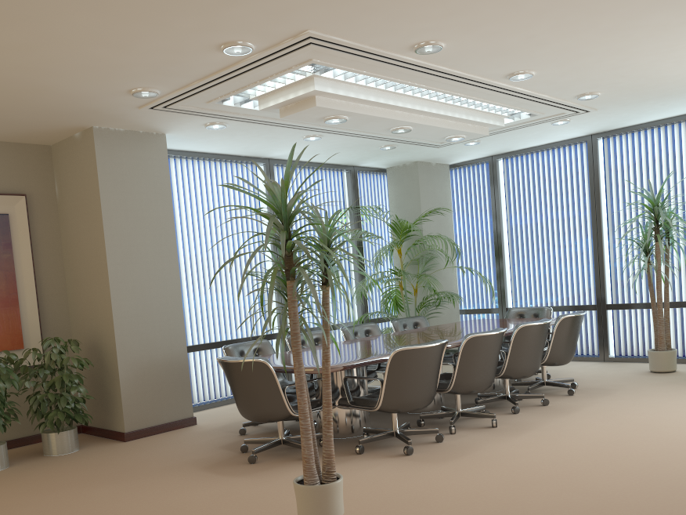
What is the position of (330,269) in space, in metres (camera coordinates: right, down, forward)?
(-0.07, 0.06, 3.47)

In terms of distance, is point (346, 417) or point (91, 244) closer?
point (346, 417)

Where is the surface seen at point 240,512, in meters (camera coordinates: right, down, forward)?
(-0.65, 1.59, 4.19)

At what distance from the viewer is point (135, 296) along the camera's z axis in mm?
6839

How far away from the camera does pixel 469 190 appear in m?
10.9

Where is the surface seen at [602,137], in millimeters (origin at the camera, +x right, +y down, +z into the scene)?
(3418, -1562, 9318)

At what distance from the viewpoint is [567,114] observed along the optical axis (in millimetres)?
7910

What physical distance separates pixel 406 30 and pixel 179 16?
1.52 metres

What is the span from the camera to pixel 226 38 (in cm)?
474

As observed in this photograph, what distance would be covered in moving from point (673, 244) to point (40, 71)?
692 cm

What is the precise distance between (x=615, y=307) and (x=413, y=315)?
2873mm

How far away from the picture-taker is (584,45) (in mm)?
5535

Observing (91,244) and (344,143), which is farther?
(344,143)

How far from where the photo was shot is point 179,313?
718 cm

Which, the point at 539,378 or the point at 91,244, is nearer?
the point at 91,244

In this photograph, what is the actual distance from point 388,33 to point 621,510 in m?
3.38

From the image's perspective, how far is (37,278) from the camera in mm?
7084

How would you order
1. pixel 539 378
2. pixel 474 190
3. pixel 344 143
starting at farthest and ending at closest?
pixel 474 190, pixel 344 143, pixel 539 378

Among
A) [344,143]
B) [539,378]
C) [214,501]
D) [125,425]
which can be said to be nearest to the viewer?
[214,501]

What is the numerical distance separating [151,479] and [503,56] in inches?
168

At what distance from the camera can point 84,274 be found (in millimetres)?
7003

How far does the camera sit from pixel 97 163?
264 inches

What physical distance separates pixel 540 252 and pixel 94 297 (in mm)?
6214
